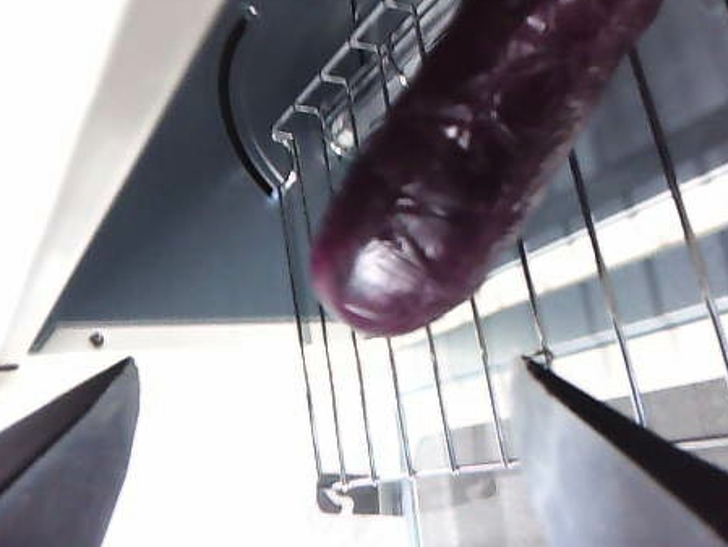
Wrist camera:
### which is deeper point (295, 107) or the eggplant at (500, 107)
point (295, 107)

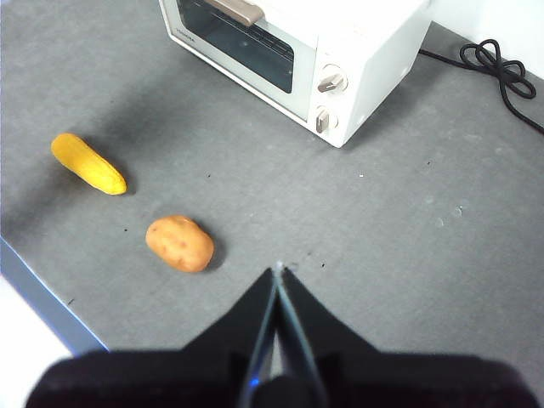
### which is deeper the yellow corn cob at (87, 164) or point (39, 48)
point (39, 48)

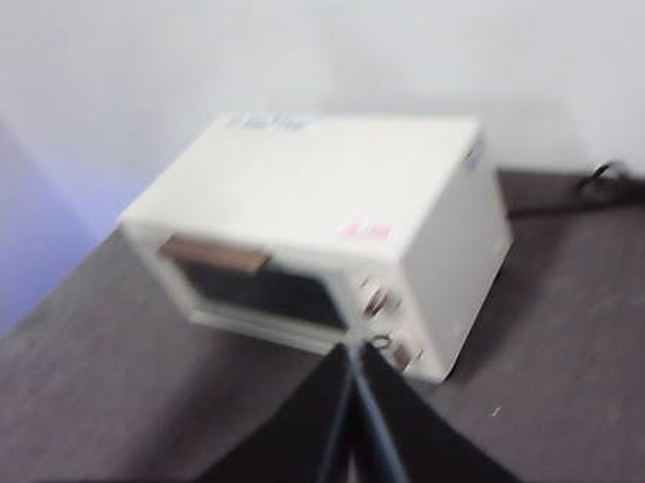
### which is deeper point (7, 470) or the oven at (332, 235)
point (7, 470)

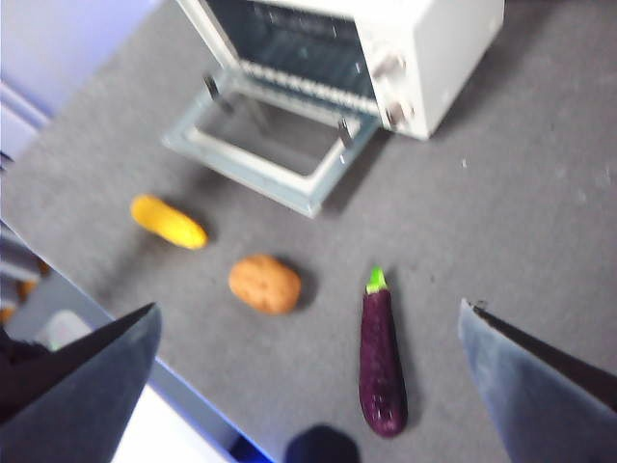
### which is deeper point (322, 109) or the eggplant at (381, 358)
point (322, 109)

